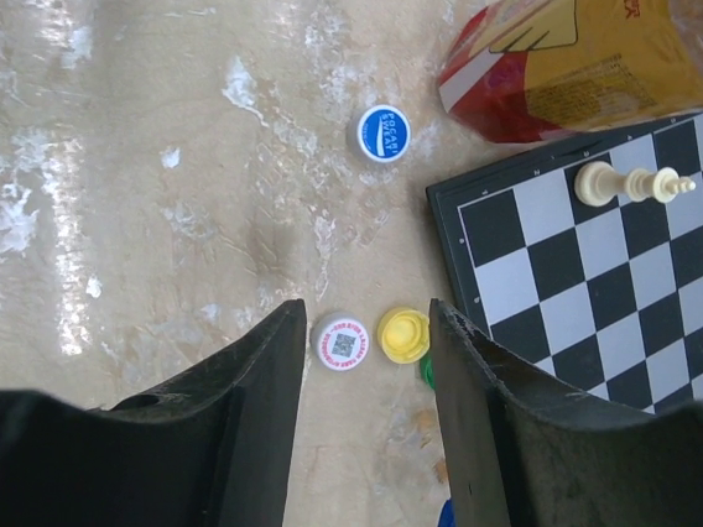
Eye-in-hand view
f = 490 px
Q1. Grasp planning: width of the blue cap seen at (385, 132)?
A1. 1.1in

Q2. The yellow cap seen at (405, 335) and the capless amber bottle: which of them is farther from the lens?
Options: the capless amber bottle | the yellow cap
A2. the yellow cap

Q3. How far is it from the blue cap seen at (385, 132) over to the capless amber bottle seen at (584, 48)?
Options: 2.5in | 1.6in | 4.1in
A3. 4.1in

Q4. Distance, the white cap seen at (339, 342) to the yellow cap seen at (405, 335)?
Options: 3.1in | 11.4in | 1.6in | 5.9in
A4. 1.6in

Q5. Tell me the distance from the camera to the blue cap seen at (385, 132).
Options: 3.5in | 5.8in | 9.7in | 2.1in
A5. 9.7in

